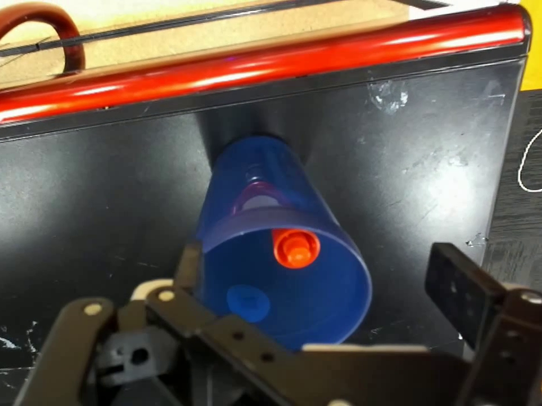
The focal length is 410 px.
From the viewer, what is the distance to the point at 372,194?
294 mm

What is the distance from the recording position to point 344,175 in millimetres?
284

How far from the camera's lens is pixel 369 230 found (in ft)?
1.016

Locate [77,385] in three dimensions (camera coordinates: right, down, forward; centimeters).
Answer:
(-3.8, 3.6, 7.8)

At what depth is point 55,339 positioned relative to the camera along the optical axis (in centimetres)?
9.1

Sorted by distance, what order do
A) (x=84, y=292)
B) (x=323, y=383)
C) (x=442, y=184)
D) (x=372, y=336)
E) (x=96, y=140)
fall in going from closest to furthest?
1. (x=323, y=383)
2. (x=96, y=140)
3. (x=442, y=184)
4. (x=84, y=292)
5. (x=372, y=336)

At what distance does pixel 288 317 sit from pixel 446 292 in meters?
0.087

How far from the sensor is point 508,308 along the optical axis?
0.111 metres

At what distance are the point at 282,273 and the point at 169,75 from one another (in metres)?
0.135

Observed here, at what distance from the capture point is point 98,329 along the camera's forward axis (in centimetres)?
9.5

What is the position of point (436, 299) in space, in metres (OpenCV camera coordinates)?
(0.062, 0.036, 0.161)

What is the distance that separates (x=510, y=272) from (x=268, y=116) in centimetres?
184.6

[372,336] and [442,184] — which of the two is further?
[372,336]

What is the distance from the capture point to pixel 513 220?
1644 mm

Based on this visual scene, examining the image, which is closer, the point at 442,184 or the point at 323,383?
the point at 323,383

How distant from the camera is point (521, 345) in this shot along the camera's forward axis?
0.092m

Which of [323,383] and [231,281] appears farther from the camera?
[231,281]

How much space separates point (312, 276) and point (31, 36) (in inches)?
15.84

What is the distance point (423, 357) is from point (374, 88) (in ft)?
0.626

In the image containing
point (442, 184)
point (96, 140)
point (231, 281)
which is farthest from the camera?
point (442, 184)

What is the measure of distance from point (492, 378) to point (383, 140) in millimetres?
209

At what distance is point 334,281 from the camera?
20.3cm

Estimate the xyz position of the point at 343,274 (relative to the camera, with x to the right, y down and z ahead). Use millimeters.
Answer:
(33, 33, 195)
